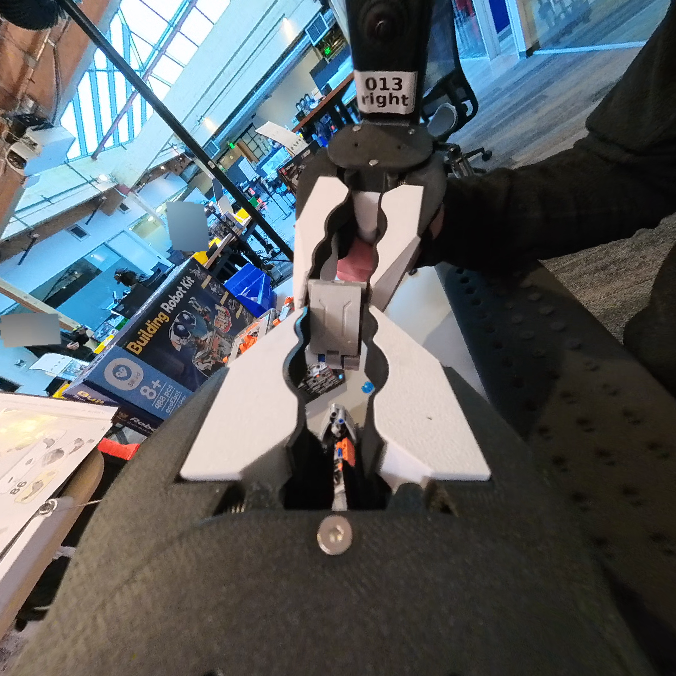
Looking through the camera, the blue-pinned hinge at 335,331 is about 13.9 centimeters away.
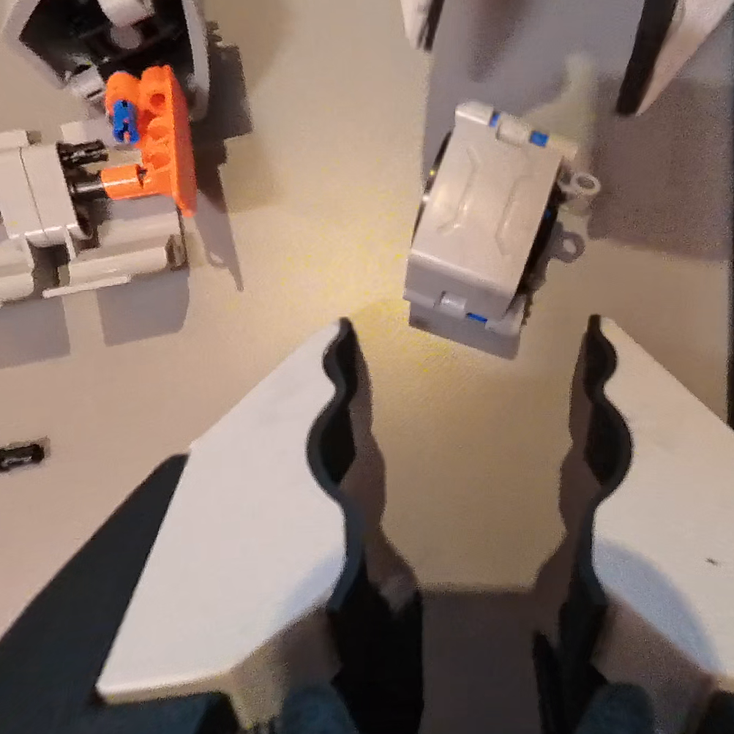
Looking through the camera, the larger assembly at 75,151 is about 15.7 centimeters away.
